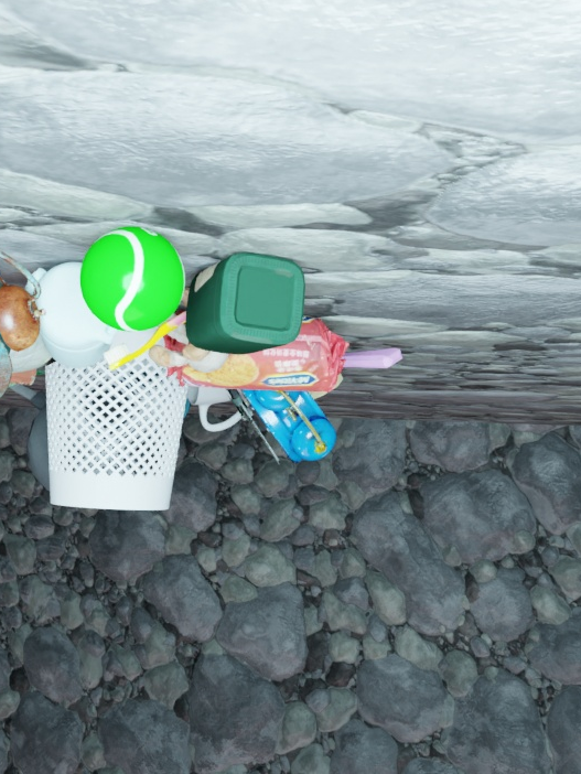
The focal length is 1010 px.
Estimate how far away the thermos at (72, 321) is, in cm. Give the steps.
Edge pixels: (41, 271), (91, 366)
Physical size across the line of sight ≈ 8.9 cm
Apparent size = √((91 − 41)² + (366 − 271)²) = 107 px
Distance from the camera = focal length × physical size / apparent size = 1010 × 8.9 / 107 = 84.0 cm
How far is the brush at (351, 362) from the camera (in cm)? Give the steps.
Edge pixels: (311, 394), (402, 356)
Physical size across the line of sight ≈ 11.2 cm
Apparent size = √((402 − 311)² + (394 − 356)²) = 99 px
Distance from the camera = focal length × physical size / apparent size = 1010 × 11.2 / 99 = 114.3 cm
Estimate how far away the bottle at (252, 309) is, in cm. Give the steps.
Edge pixels: (187, 303), (304, 303)
Physical size across the line of sight ≈ 8.6 cm
Apparent size = 304 − 187 = 117 px
Distance from the camera = focal length × physical size / apparent size = 1010 × 8.6 / 117 = 74.2 cm
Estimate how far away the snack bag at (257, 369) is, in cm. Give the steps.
Edge pixels: (168, 367), (340, 382)
Physical size across the line of sight ≈ 16.5 cm
Apparent size = √((340 − 168)² + (382 − 367)²) = 173 px
Distance from the camera = focal length × physical size / apparent size = 1010 × 16.5 / 173 = 96.3 cm
